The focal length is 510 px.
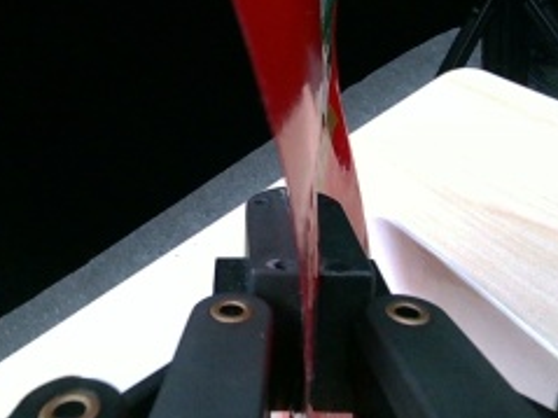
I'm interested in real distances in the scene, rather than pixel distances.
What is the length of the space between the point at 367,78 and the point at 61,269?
3.052 ft

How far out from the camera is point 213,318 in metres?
0.070

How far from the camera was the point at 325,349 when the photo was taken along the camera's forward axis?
78 mm

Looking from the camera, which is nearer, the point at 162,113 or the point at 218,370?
the point at 218,370

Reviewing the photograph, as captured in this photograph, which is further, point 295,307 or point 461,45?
point 461,45

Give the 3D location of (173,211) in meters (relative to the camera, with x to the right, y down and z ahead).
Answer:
(-0.246, 0.005, 1.169)

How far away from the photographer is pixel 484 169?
14.79 inches

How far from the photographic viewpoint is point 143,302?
0.378 m

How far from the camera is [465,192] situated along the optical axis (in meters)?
0.367

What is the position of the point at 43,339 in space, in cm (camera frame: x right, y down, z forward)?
(-18.2, 10.1, 37.9)

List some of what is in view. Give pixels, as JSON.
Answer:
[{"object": "red bag", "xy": [293, 52]}]

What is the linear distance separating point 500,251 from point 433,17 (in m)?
1.152

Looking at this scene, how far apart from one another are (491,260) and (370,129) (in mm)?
158

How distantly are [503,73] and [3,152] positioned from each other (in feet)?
3.509

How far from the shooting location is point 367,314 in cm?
7.2

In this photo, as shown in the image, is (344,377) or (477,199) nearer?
(344,377)

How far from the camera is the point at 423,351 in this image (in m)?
0.064

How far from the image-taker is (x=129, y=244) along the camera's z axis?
1.142 m
